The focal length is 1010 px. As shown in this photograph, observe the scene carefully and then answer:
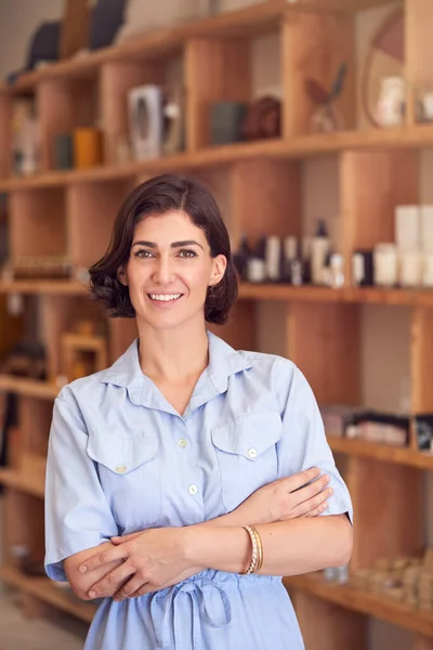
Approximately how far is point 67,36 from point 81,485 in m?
3.35

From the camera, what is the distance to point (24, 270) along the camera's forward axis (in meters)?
4.88

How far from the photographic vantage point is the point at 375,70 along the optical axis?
3.40 metres

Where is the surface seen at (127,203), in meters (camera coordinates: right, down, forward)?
(-0.16, -0.22, 1.83)

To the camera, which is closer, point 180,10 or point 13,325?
point 180,10

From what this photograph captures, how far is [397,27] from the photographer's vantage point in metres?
3.32

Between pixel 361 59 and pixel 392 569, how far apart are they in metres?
1.73

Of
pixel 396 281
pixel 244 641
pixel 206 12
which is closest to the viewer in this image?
pixel 244 641

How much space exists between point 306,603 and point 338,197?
1442 millimetres

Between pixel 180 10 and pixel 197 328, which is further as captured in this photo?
pixel 180 10

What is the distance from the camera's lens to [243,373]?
191cm

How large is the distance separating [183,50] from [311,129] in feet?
3.29

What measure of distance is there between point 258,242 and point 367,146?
672 mm

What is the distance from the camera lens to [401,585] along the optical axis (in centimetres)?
322

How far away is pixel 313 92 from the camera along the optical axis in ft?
11.3

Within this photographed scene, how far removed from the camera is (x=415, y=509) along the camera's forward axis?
3.42 meters

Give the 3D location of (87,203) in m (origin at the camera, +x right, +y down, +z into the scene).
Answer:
(-0.59, -0.56, 4.61)

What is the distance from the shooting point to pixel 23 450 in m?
5.02

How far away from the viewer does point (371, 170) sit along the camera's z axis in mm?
3221

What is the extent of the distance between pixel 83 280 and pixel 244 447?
2785 mm

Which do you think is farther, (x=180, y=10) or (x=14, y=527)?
(x=14, y=527)

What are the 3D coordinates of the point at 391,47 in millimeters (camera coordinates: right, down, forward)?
(580, -921, 3348)

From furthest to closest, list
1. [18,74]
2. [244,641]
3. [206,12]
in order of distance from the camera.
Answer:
1. [18,74]
2. [206,12]
3. [244,641]
